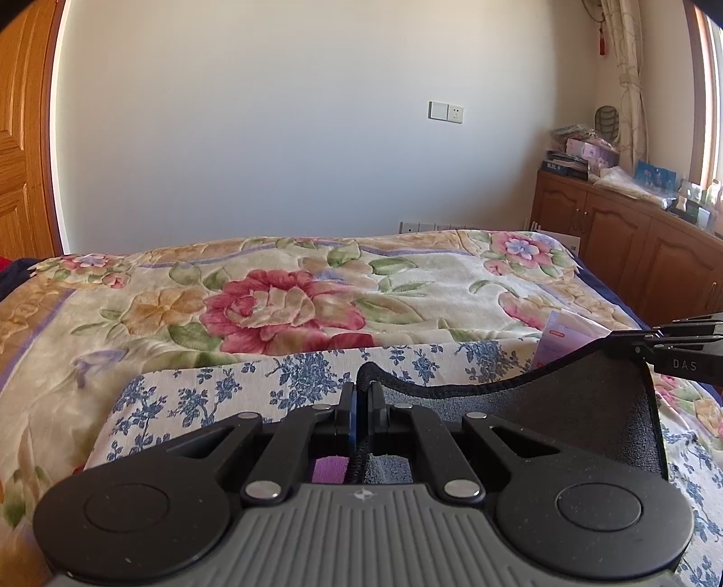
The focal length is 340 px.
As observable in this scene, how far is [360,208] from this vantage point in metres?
1.389

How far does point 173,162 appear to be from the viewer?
1117mm

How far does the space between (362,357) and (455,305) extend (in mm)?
227

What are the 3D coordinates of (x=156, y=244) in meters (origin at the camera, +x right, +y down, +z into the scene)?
(-0.923, -0.306, 1.260)

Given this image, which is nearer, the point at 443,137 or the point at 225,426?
the point at 225,426

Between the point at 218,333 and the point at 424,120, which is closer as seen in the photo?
the point at 218,333

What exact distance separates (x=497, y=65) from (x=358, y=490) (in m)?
1.704

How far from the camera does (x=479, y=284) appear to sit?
0.605 metres

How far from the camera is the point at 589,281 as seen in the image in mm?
672

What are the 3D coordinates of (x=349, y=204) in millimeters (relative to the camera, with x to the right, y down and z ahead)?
(-64, -458, 1373)

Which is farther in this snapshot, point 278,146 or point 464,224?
point 464,224

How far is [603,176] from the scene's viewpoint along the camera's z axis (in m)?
1.052

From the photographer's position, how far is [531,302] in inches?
21.58

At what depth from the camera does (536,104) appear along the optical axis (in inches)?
49.34

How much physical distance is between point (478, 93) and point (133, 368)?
5.160 feet

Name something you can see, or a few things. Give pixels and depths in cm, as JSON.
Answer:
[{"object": "towel", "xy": [565, 407], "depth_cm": 19.6}]

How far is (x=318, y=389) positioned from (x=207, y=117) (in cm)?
126.9

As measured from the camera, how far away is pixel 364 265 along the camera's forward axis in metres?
0.639
